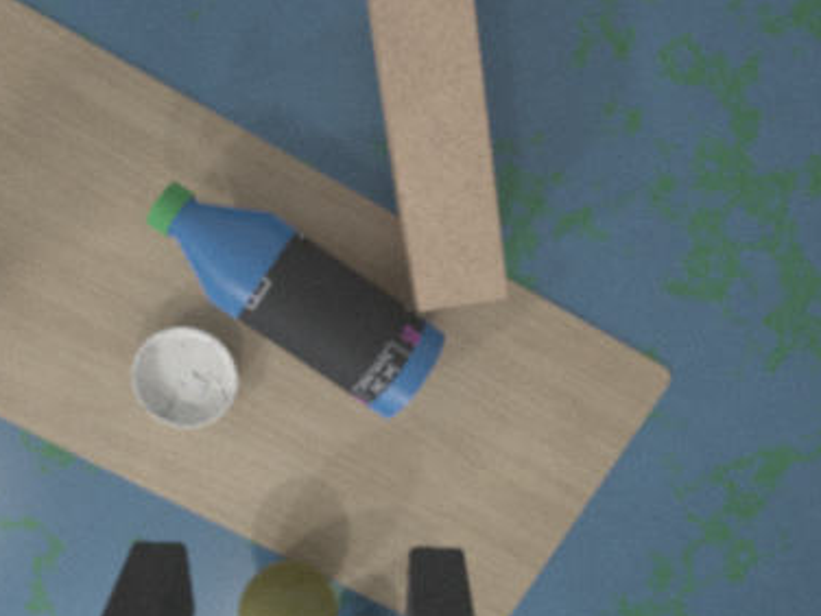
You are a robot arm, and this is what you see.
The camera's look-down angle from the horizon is 78°.
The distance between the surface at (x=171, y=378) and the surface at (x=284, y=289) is 123 mm.
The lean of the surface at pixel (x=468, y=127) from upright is 90°.
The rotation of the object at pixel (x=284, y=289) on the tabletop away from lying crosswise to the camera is 36°.
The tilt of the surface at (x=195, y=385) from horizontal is 0°.
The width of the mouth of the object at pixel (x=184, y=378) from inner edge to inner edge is 64 mm.
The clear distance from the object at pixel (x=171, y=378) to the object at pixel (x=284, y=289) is 27 mm.
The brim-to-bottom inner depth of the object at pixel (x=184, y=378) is 12 mm.
